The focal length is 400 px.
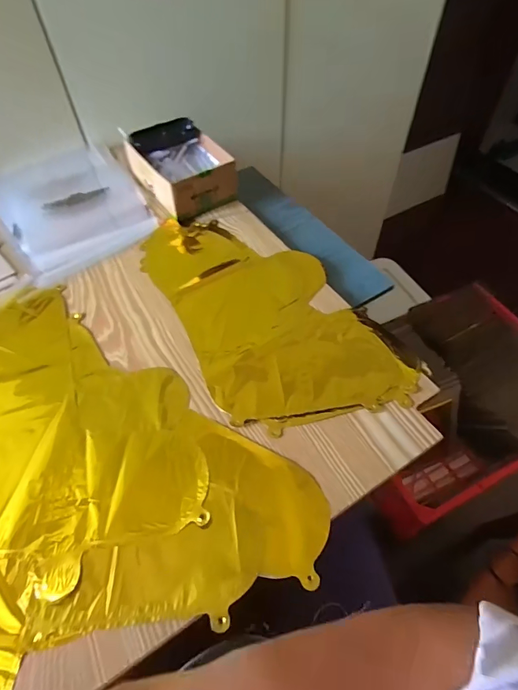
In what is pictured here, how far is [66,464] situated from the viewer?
42.9cm

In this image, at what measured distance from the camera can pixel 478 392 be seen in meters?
0.828

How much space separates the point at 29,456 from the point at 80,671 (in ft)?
0.688

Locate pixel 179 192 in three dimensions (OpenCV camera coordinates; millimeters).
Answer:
(-126, -242, 633)

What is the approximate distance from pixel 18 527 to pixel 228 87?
932mm

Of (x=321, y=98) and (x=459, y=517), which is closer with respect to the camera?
(x=459, y=517)

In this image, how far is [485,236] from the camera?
1.948 metres

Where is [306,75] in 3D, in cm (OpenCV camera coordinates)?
(17.0, -97.5, 144.7)

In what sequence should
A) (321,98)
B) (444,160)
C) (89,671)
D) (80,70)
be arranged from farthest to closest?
(444,160)
(321,98)
(80,70)
(89,671)

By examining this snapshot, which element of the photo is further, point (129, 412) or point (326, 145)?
point (326, 145)

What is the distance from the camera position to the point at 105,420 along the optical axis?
1.505ft

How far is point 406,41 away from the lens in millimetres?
1198

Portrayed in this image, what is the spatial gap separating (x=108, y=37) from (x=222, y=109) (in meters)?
0.275

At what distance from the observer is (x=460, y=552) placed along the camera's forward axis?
1260mm

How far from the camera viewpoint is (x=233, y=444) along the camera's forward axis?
0.435 m

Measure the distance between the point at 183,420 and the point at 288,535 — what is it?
6.60 inches

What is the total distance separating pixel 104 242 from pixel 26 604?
510mm

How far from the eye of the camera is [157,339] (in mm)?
531

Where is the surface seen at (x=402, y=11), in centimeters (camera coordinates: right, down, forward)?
(41.5, -96.4, 115.6)

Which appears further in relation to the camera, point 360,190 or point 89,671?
point 360,190

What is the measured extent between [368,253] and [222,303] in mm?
1268

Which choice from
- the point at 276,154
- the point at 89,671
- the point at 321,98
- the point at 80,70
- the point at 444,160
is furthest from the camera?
the point at 444,160

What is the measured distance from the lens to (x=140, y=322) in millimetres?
550
